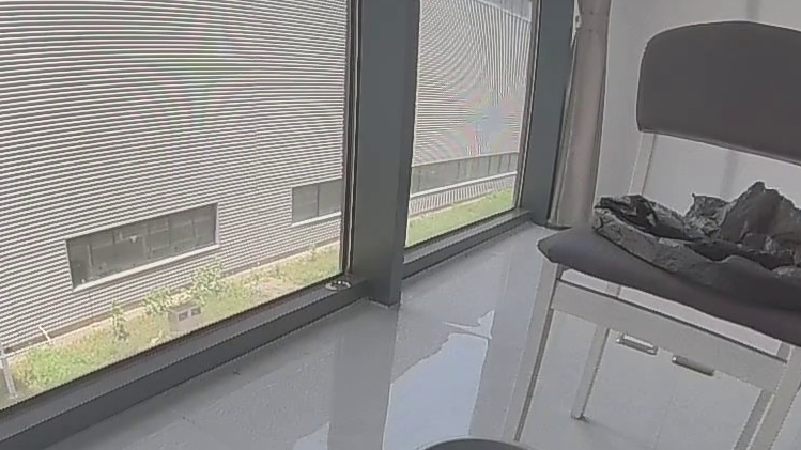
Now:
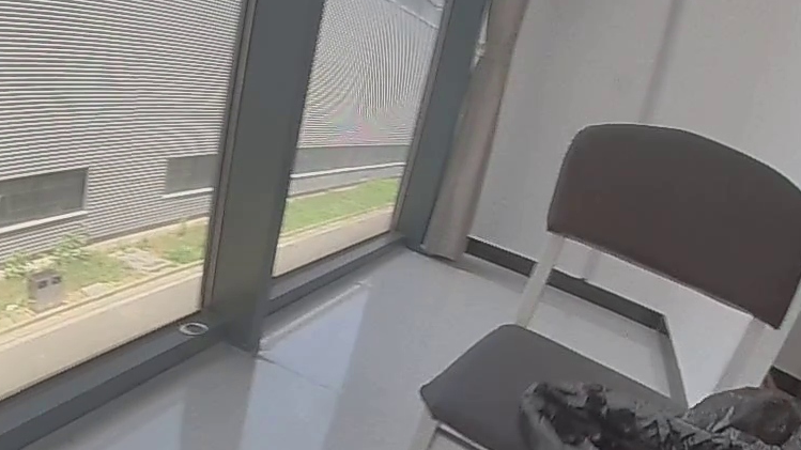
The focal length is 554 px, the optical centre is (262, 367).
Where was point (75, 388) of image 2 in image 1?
[237, 330]
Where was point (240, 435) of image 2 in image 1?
[387, 365]
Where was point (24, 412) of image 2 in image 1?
[193, 347]
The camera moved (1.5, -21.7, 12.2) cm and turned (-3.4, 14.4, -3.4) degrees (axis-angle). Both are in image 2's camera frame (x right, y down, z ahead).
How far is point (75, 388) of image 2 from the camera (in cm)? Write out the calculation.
Match in image 1: (237, 330)
Lens distortion: small
With the camera's turn undone = (237, 330) rotated by (3.4, -14.4, 3.4) degrees = (96, 288)
Disparity in y = 288 - 388 = -100 px
Pixels from centre = 288 - 367 = -79 px
Depth = (focal length * move down - pixels from centre * move ahead) / disparity = (554 * (-21.7) - (-79) * 12.2) / (-100) = (-12021.8 - (-963.8)) / (-100) = -11058 / (-100) = 110.6 cm
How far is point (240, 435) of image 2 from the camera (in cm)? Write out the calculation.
Match in image 1: (387, 365)
Lens distortion: small
With the camera's turn undone = (387, 365) rotated by (3.4, -14.4, 3.4) degrees = (247, 336)
Disparity in y = 336 - 435 = -99 px
Pixels from centre = 336 - 367 = -31 px
Depth = (focal length * move down - pixels from centre * move ahead) / disparity = (554 * (-21.7) - (-31) * 12.2) / (-99) = (-12021.8 - (-378.2)) / (-99) = -11643.6 / (-99) = 117.6 cm
